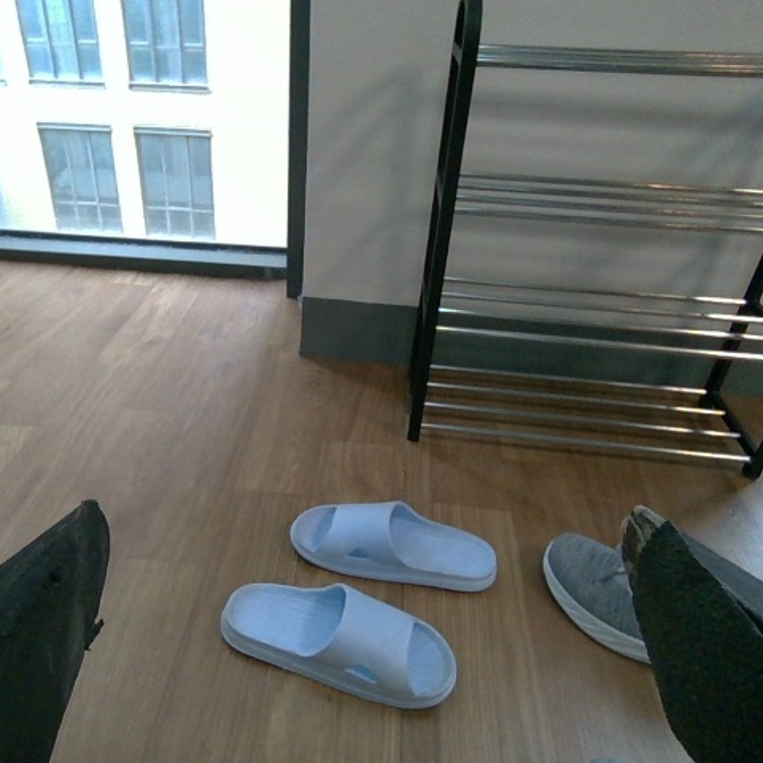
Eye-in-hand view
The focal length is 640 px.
1. Guess the length of the pale blue slide at [333, 635].
a) 22.4 cm
b) 13.0 cm
c) 38.6 cm
a
2. 5 cm of clearance, enough for the pale blue slide at [333, 635]?
a) No
b) Yes
a
3. Can you see whether the rack or the pale blue slide at [333, 635] is farther from the camera?
a) the pale blue slide
b) the rack
b
